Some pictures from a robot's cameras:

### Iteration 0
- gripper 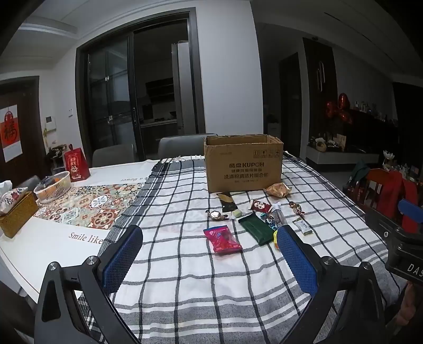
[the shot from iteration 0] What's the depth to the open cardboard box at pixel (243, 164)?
It's about 46.1 cm away.
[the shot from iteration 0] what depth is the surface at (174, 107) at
Maybe 352.5 cm.

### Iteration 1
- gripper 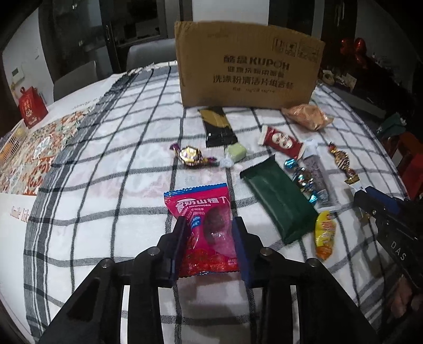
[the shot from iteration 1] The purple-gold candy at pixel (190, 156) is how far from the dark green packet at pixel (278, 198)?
Best guess: 10.2 cm.

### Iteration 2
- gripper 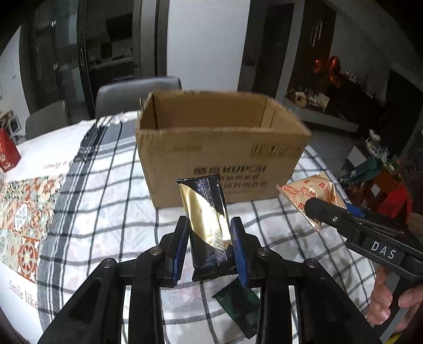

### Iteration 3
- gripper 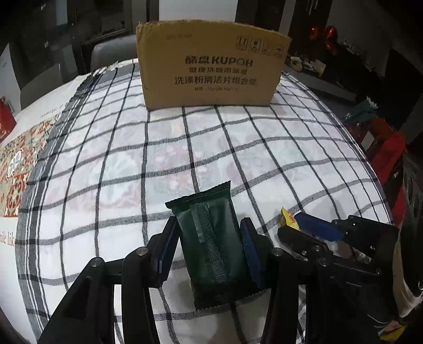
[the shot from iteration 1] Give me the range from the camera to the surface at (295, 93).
I'd estimate 22.3 cm.
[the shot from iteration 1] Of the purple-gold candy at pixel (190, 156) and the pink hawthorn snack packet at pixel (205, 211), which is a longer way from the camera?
The purple-gold candy, it's more distant.
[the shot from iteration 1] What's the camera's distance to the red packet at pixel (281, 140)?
I'd say 18.5 cm.
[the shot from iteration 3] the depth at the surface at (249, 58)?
That's 19.1 cm.
